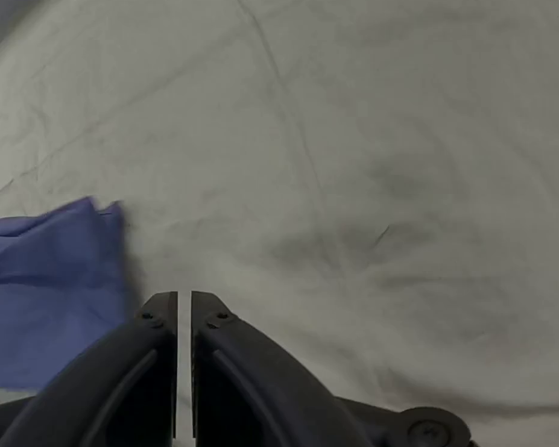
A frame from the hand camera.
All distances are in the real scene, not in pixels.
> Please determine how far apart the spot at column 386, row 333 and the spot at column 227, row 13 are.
about 30.0 cm
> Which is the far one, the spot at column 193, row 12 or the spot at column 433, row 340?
the spot at column 193, row 12
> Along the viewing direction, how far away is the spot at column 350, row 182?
about 22.2 cm
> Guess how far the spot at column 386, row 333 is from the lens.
about 20.0 cm
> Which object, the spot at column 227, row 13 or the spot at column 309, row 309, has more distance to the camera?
the spot at column 227, row 13
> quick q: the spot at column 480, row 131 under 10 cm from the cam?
no
